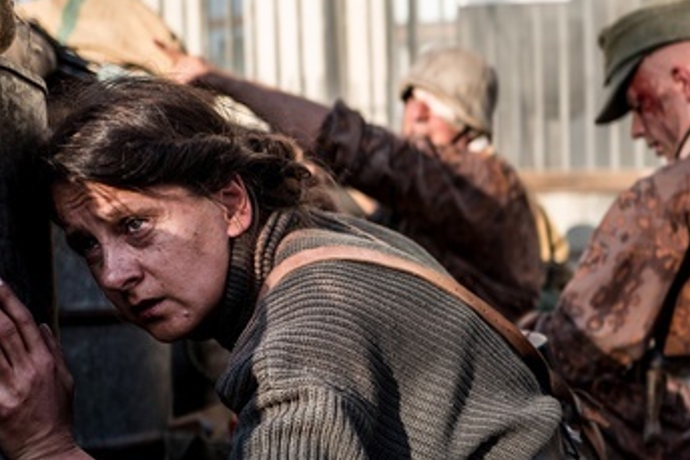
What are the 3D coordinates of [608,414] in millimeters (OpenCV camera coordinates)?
(682, 477, 3096)

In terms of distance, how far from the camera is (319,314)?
1707mm

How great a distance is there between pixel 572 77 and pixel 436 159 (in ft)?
14.6

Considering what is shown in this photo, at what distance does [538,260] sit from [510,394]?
2607 millimetres

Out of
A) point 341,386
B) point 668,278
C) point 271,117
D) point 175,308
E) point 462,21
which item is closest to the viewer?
point 341,386

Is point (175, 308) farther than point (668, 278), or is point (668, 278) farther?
point (668, 278)

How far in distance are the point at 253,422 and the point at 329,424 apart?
0.40 feet

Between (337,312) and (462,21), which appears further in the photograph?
(462,21)

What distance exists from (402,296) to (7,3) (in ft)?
2.42

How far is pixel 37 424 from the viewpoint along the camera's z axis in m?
1.73

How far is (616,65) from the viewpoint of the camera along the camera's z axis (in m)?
3.42

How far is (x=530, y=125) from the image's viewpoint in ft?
27.7

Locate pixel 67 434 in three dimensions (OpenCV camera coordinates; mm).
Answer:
(-392, 293, 1781)

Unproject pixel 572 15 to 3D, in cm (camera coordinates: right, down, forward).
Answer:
(156, -147, 837)

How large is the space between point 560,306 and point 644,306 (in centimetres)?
23

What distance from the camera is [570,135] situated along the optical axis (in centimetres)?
841

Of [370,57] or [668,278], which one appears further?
[370,57]

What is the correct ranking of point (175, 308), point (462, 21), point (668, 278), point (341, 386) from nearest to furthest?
point (341, 386)
point (175, 308)
point (668, 278)
point (462, 21)

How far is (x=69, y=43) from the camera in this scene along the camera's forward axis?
399cm

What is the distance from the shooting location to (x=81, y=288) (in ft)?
12.1

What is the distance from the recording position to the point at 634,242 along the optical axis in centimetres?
300

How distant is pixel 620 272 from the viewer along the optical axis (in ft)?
9.85

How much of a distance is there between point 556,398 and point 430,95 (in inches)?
108
